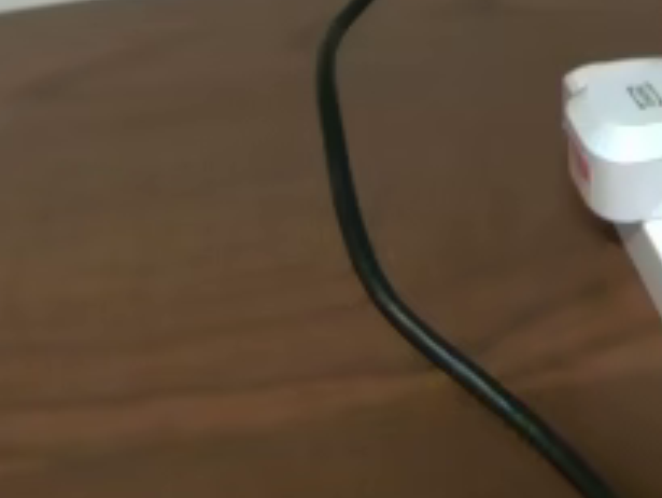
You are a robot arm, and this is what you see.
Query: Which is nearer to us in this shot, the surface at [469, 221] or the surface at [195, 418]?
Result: the surface at [195, 418]
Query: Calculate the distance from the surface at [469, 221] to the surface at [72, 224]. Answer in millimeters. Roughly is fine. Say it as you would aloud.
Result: one hundred sixty millimetres
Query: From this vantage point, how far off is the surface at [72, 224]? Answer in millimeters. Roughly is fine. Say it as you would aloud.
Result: four hundred twenty-nine millimetres
